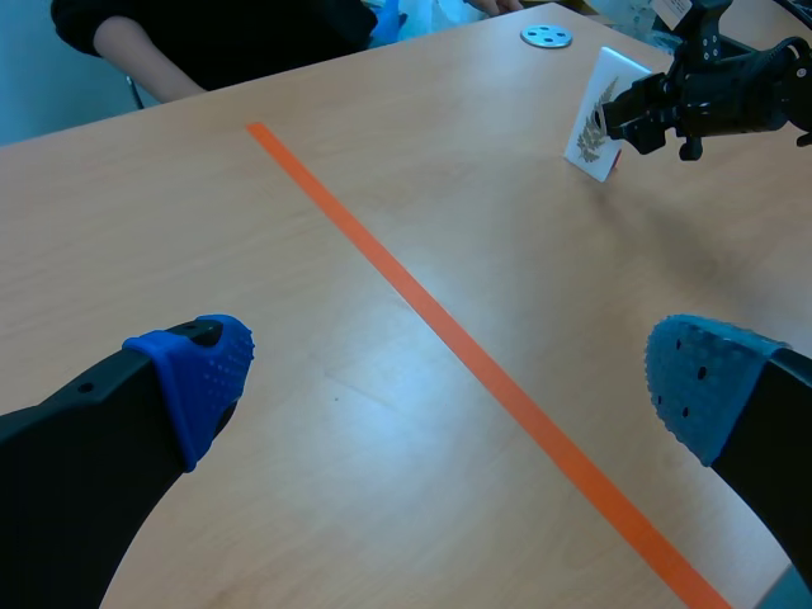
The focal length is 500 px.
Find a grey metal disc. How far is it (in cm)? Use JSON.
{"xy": [548, 37], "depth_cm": 73.5}
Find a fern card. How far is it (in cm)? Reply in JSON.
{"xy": [593, 151], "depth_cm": 50.9}
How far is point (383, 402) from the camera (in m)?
0.34
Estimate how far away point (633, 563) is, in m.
0.28
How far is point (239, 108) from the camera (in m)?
0.57
